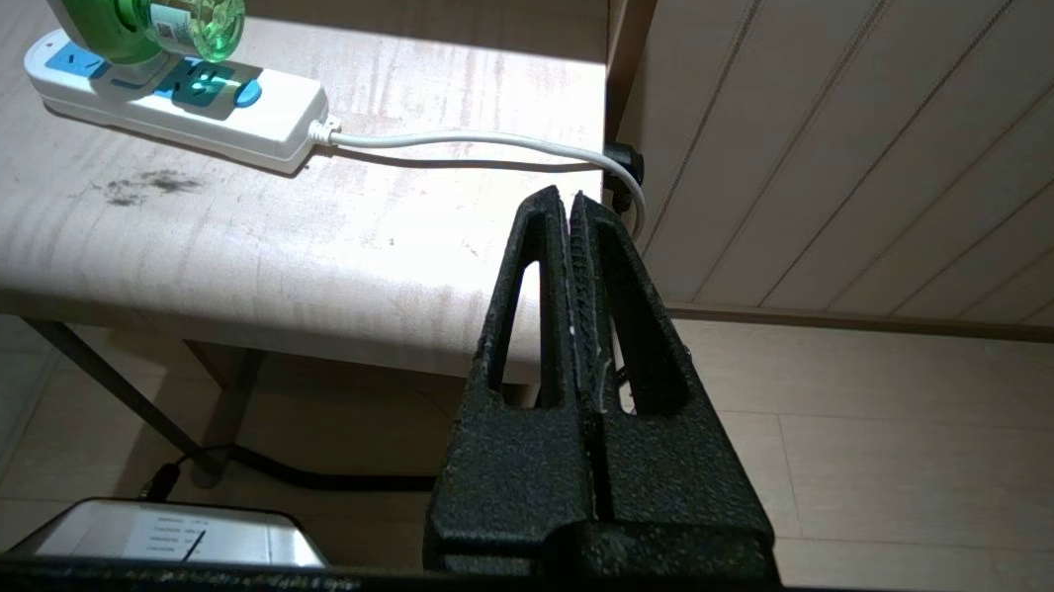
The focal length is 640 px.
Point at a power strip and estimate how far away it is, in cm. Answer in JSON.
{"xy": [230, 109], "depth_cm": 36.5}
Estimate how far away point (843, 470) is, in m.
1.158
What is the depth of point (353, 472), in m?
1.085
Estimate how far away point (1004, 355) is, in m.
1.300
